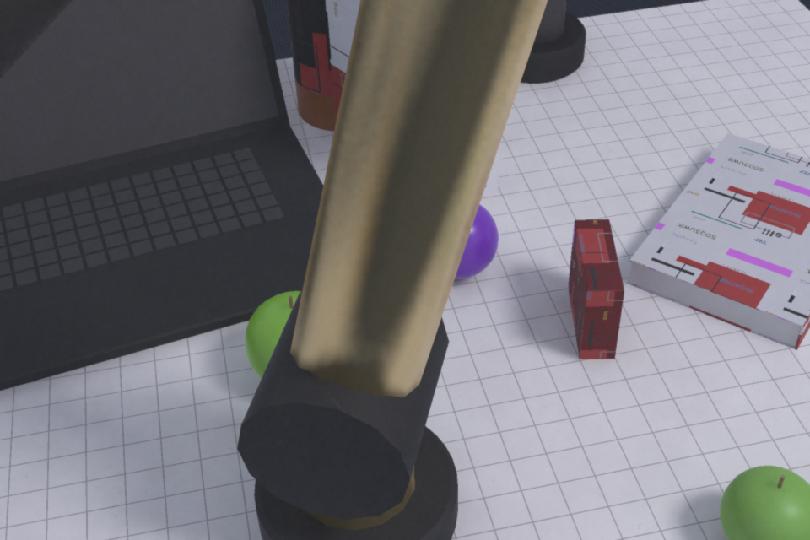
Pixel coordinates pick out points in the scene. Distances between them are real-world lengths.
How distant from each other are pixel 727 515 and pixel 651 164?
41.5 cm

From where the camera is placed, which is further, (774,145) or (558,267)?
(774,145)

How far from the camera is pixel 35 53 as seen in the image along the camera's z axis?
0.979m

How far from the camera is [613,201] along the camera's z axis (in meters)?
0.982

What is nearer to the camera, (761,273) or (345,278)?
(345,278)

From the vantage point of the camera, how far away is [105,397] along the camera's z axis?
0.824 metres

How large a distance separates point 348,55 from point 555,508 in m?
0.442

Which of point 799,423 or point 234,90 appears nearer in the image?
point 799,423

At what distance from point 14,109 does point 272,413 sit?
0.517 metres

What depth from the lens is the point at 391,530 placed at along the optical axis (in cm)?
68.9

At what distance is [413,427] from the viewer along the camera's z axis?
0.623 m

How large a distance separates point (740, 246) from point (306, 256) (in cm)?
35.1

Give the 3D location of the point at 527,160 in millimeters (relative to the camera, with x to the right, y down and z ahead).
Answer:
(114, -101, 1030)

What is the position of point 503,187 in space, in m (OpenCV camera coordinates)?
(0.088, -0.074, 1.000)

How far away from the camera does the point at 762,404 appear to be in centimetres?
80.2

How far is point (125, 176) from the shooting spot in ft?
3.306

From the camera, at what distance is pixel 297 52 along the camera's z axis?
1.037 metres

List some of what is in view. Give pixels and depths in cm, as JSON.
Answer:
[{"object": "book", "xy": [737, 242], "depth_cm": 89.7}]
